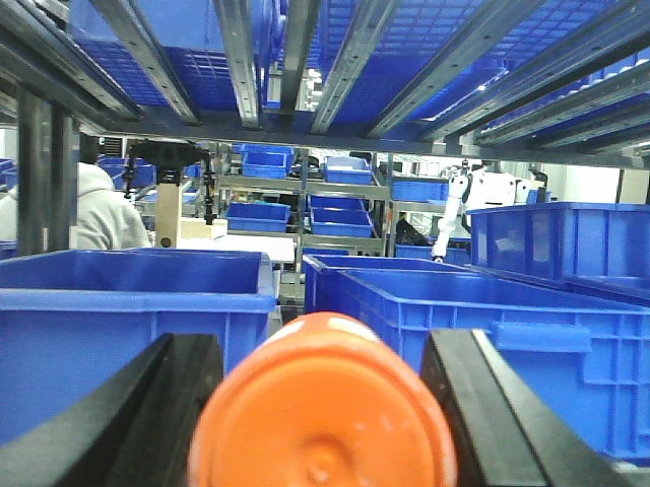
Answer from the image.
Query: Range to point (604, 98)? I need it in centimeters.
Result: That's 85.2 centimeters.
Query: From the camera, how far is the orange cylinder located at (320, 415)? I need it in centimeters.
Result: About 8.2 centimeters from the camera.
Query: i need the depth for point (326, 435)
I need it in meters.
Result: Around 0.081 meters.
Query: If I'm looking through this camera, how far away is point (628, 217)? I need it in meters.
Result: Roughly 0.976 meters.
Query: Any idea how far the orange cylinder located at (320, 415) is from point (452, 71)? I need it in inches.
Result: Just about 29.8 inches.
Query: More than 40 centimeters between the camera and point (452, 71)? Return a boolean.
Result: true
